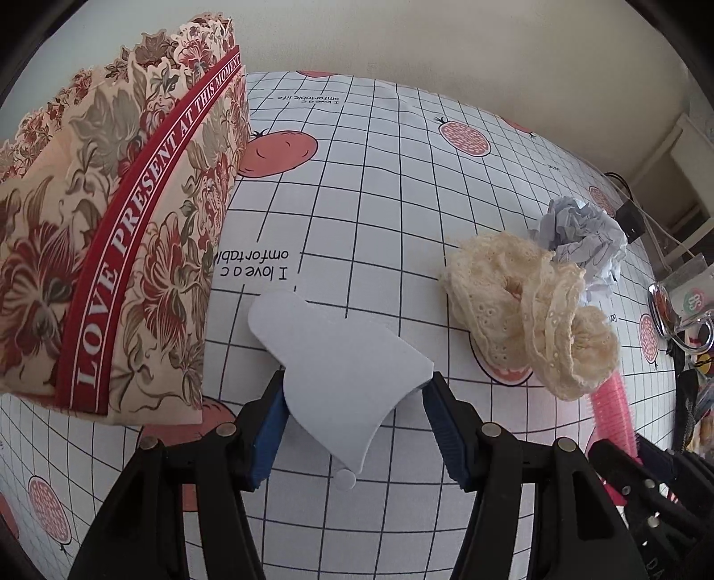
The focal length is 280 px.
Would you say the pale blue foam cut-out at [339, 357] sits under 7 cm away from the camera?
no
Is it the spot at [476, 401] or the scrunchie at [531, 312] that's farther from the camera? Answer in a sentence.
In this photo, of the spot at [476, 401] and the scrunchie at [531, 312], the more distant one is the spot at [476, 401].
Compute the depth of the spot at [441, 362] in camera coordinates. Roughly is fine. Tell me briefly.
The depth of the spot at [441, 362] is 14 cm.
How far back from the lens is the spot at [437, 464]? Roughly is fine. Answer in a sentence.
From the look of it, the spot at [437, 464] is 12 cm from the camera.
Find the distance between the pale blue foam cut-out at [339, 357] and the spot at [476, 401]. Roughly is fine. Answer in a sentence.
The actual distance between the pale blue foam cut-out at [339, 357] and the spot at [476, 401] is close to 9 cm.
